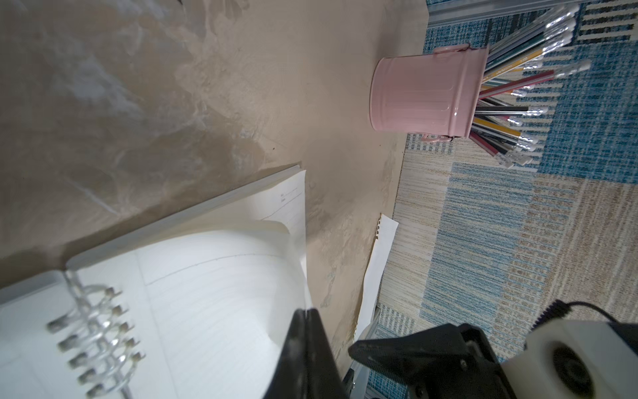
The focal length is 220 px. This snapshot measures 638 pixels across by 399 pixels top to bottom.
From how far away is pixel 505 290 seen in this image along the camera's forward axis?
0.50m

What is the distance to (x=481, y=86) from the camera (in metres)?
0.26

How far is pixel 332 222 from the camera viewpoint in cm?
26.8

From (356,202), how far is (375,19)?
0.21 m

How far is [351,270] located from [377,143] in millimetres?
193

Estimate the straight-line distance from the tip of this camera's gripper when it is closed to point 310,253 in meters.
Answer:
0.14

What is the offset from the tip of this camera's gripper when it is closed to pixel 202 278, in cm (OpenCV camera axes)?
(-6.1, -0.5, 3.4)

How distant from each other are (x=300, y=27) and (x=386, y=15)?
190 millimetres

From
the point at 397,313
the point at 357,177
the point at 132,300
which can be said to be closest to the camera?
the point at 132,300

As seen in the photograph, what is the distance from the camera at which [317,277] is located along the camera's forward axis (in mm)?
264

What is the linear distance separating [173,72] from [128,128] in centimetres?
3.1

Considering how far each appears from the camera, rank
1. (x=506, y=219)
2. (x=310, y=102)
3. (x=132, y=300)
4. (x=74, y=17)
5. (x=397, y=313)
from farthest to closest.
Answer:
(x=397, y=313), (x=506, y=219), (x=310, y=102), (x=132, y=300), (x=74, y=17)

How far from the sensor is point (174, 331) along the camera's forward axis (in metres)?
0.12

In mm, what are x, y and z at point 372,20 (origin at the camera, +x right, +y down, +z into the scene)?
(73, -185, 254)

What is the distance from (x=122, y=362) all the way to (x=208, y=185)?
0.09 metres

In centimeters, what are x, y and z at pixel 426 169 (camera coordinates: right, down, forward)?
(29.6, -5.7, 56.2)

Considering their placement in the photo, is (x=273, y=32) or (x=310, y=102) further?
(x=310, y=102)

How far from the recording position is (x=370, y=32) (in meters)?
0.25

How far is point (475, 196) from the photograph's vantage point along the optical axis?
0.52m

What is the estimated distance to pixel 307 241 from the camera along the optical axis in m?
0.23

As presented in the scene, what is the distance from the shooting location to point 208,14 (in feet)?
0.35

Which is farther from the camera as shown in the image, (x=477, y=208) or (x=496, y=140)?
(x=477, y=208)

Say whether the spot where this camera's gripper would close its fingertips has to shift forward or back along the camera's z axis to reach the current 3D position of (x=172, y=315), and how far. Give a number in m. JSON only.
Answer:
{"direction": "forward", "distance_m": 0.023}

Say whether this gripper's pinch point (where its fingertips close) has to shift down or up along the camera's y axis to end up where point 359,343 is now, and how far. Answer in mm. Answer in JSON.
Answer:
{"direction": "down", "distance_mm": 54}

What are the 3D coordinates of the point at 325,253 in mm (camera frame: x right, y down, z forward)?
(19, 68, 270)

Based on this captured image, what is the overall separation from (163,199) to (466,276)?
2.153ft

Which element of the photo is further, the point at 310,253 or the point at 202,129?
the point at 310,253
